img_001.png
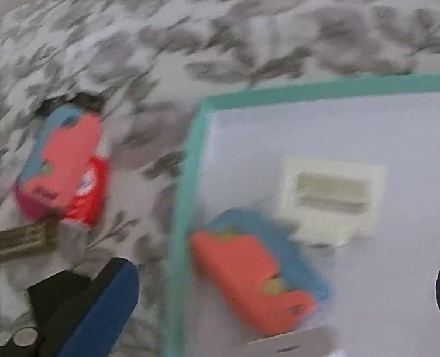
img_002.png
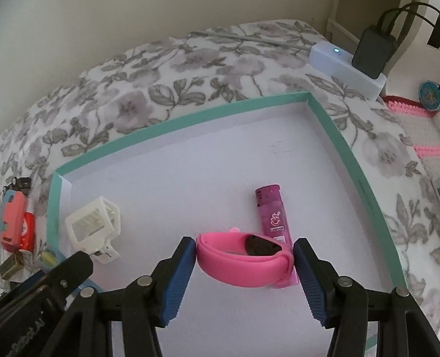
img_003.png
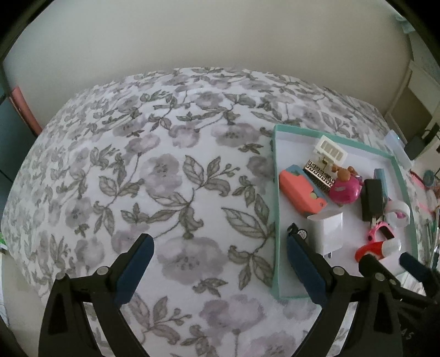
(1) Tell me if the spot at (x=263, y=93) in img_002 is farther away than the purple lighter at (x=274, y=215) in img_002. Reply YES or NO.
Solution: YES
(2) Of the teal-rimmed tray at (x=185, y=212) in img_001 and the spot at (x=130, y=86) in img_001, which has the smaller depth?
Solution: teal-rimmed tray at (x=185, y=212) in img_001
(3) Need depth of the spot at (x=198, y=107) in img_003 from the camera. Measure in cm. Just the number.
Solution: 30.1
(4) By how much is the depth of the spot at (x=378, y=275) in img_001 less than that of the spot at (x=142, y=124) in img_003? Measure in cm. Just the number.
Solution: 12.2
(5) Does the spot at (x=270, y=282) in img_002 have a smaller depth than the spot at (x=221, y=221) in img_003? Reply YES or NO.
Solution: YES
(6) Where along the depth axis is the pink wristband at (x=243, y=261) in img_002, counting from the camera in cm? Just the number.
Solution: 9.8
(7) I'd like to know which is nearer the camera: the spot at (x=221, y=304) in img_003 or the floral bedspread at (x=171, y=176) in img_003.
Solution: spot at (x=221, y=304) in img_003
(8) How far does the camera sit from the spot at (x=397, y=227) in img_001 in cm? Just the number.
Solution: 17.4
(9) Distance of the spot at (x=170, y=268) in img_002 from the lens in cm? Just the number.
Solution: 8.8
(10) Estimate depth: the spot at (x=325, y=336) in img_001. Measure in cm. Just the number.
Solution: 13.3
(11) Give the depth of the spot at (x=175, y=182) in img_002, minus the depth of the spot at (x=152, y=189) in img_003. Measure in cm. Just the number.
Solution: -3.7
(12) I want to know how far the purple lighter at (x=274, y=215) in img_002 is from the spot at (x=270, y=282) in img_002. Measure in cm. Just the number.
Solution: 6.0
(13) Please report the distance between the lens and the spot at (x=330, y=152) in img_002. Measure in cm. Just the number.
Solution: 17.5
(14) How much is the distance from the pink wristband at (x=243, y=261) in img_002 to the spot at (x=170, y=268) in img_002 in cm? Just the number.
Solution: 3.6
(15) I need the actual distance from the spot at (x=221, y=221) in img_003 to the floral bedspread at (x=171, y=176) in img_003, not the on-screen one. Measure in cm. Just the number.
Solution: 9.7
